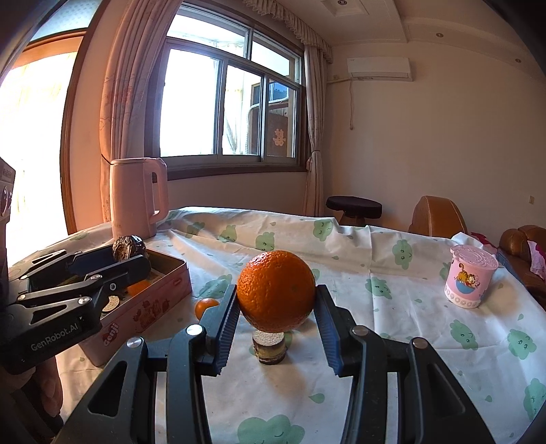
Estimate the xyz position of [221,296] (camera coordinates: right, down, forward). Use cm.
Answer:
(-7.7, 8.8, 28.6)

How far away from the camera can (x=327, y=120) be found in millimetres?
2293

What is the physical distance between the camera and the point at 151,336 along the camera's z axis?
195 mm

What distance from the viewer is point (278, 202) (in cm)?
212.4

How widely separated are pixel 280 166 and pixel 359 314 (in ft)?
6.41

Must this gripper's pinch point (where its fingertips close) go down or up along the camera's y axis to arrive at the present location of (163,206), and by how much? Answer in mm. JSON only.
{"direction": "up", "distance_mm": 110}

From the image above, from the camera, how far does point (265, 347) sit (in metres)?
0.17

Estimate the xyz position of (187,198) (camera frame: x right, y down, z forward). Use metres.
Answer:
(-0.600, -0.255, 1.336)

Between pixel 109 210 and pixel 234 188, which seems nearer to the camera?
pixel 109 210

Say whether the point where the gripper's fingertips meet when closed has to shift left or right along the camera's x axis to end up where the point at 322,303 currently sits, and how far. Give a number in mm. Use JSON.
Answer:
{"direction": "right", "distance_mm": 22}

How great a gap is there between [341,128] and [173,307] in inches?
104.40

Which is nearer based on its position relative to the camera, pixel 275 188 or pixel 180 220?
pixel 180 220

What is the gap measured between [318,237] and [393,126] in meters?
2.28

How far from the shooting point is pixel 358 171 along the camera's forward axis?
2299 mm

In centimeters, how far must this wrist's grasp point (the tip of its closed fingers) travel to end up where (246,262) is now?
26.6

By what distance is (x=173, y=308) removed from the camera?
0.25 metres

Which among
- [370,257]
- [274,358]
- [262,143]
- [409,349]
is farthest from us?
[262,143]

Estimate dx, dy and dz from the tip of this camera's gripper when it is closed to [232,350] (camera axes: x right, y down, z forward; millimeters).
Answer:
(-47, 86, 68)

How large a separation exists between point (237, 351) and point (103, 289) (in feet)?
0.50

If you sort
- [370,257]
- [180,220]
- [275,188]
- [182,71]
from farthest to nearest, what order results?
1. [275,188]
2. [182,71]
3. [180,220]
4. [370,257]

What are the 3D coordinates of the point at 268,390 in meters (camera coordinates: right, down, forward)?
(-0.007, 0.140, 0.152)

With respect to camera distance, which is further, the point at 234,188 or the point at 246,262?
the point at 234,188

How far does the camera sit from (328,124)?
7.602ft

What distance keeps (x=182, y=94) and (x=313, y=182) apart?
1.68 m

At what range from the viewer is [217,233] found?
0.48 metres

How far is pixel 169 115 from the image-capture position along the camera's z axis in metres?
1.12

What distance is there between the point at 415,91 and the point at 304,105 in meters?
1.36
